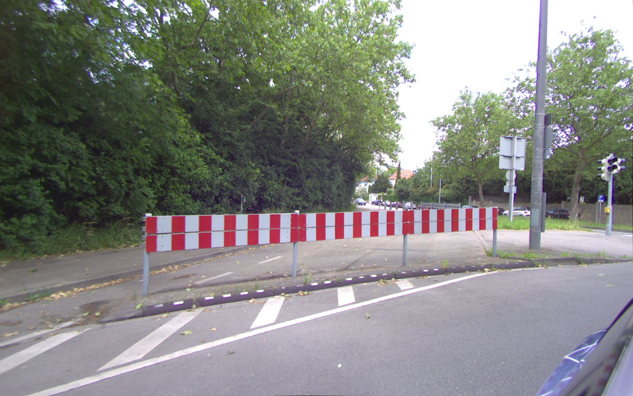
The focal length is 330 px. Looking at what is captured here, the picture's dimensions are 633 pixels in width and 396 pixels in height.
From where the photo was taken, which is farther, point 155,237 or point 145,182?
point 145,182

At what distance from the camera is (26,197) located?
657 cm

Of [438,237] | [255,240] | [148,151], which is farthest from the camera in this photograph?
[438,237]

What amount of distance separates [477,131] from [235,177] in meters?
28.6

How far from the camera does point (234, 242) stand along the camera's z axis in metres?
5.44

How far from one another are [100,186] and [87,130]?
1792mm

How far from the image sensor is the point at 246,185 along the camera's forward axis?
14350 millimetres

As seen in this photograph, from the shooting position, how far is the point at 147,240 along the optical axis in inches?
191

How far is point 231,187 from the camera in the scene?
43.4ft

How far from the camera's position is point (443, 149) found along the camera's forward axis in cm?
3721

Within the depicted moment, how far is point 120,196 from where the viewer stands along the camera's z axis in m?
8.72

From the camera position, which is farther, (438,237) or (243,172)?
(243,172)

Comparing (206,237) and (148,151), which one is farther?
(148,151)

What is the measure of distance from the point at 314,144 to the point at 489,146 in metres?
19.8

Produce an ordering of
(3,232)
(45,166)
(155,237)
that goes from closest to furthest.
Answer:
(155,237) → (3,232) → (45,166)

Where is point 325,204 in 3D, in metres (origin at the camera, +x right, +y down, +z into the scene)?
(0.92, 0.69, 23.00)

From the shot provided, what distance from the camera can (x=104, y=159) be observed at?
810 centimetres

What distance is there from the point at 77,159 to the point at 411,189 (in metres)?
71.2

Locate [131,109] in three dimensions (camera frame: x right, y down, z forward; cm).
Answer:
(-472, -213, 853)

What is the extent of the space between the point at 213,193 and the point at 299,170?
7.27 meters

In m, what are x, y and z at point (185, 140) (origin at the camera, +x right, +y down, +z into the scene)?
(-3.87, -1.58, 9.98)

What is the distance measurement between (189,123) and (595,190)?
1659 inches

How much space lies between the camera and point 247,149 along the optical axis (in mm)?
15073
